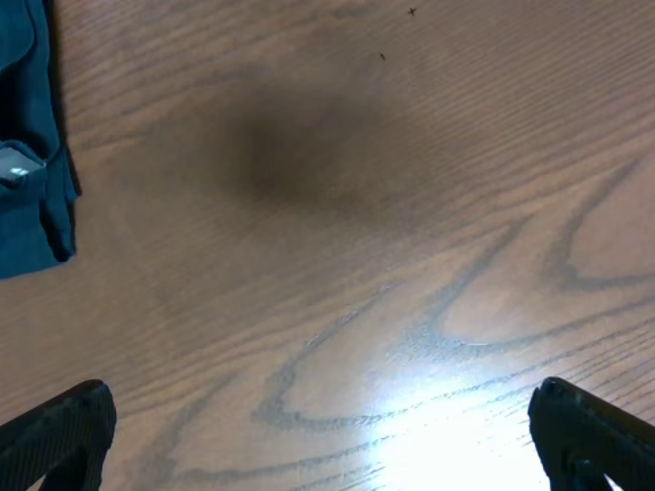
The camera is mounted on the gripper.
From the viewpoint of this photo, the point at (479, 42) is 302 millimeters away.
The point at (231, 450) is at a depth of 295 millimeters.
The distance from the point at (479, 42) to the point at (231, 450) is 323 millimeters.
